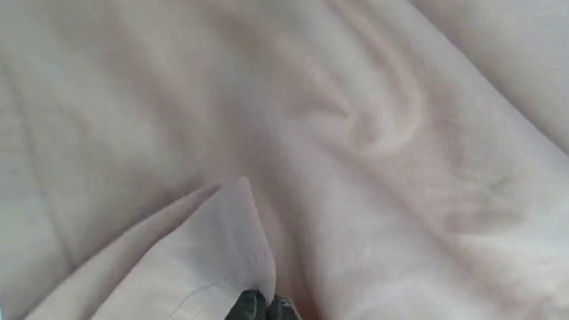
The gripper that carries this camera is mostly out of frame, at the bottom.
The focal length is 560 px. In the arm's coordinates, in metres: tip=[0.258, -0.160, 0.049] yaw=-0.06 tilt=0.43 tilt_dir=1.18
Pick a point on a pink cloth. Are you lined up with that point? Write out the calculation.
Pink cloth: at (232, 249)
Going straight down, the gripper lands at: (258, 264)
Offset right in the image: about -0.008 m
Offset up in the image: about 0.005 m
Image right, in the arm's axes = (cos(yaw), sin(yaw)) = (cos(-0.06), sin(-0.06)) = (0.998, -0.060)
Image up, in the arm's axes = (-sin(yaw), cos(yaw)) = (0.060, 0.998)
Move = offset right * image right + offset up * image up = -0.008 * (0.998, -0.060) + 0.005 * (0.060, 0.998) = (-0.008, 0.005) m
Goal = tip + move = (0.258, -0.160) + (-0.008, 0.005) = (0.250, -0.155) m
Length of the move = sqrt((-0.008)^2 + 0.005^2) = 0.009 m
Lined up (within 0.02 m)? 0.009 < 0.02, so yes
